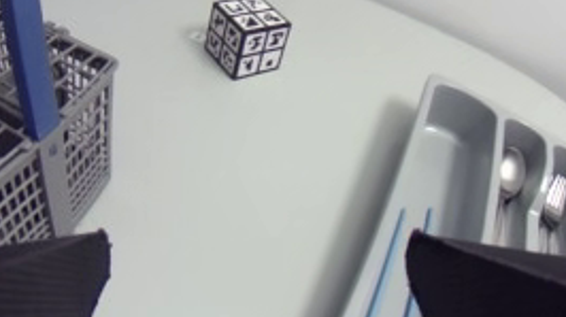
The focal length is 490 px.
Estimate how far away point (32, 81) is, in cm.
21.4
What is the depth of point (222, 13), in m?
0.48
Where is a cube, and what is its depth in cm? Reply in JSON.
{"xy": [247, 26], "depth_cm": 46.7}
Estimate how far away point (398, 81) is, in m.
0.56
